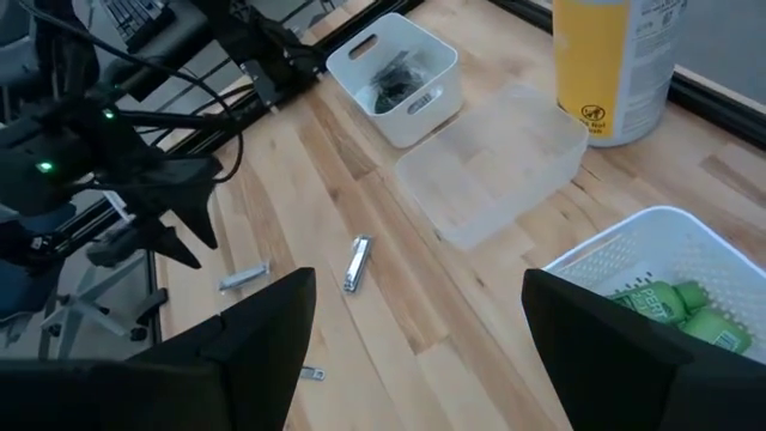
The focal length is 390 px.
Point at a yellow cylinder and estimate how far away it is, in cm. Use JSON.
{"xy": [615, 35], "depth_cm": 32.4}
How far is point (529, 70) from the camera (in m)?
0.549
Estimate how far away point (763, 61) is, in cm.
43.1
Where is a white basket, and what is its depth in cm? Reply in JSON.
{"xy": [432, 103], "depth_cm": 51.9}
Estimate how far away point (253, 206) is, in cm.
63.1
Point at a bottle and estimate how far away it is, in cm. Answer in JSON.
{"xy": [709, 327], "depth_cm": 30.5}
